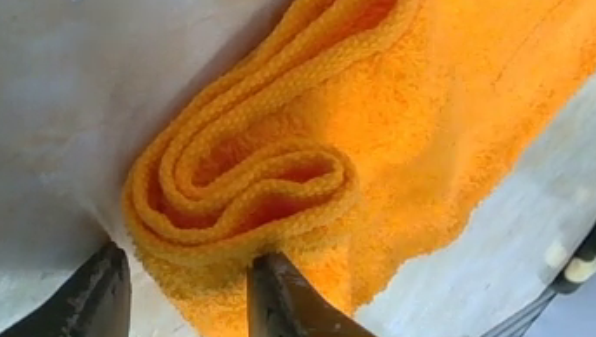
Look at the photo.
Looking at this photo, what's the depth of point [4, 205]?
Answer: 11.3 centimeters
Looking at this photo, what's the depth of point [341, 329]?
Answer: 10.0 centimeters
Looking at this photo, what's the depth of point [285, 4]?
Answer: 13.8 centimeters
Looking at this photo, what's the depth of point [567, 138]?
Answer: 40.6 centimeters
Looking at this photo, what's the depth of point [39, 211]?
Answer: 12.1 centimeters
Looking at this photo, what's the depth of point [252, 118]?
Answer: 13.5 centimeters
